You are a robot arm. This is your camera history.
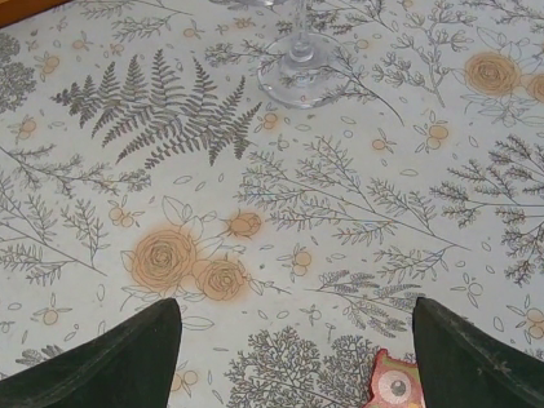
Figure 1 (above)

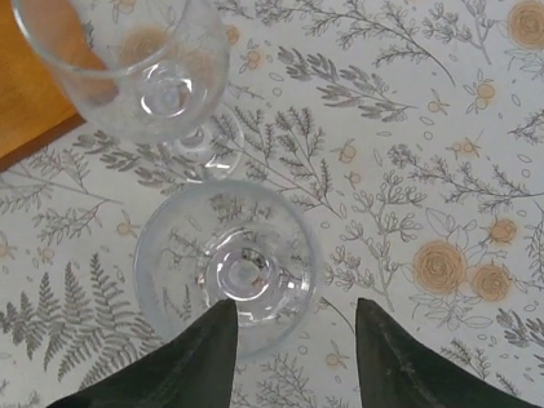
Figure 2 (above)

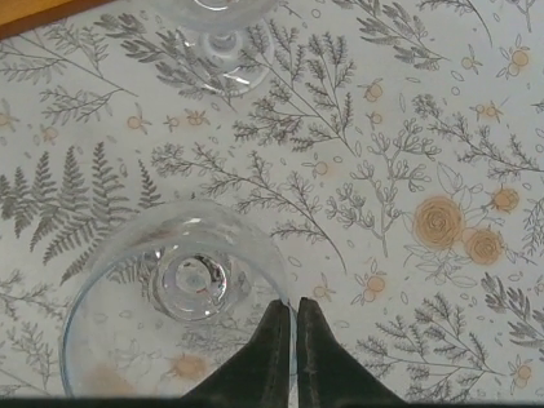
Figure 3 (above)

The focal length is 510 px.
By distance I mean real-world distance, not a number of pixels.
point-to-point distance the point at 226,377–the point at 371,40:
33.4 centimetres
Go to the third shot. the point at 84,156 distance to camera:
36.0 centimetres
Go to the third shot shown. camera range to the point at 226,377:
8.6 centimetres
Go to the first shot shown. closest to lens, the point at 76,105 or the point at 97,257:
The point at 97,257
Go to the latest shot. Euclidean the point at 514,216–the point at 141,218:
27.7 centimetres
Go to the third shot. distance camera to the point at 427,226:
37.2 centimetres
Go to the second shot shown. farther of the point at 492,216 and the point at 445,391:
The point at 492,216
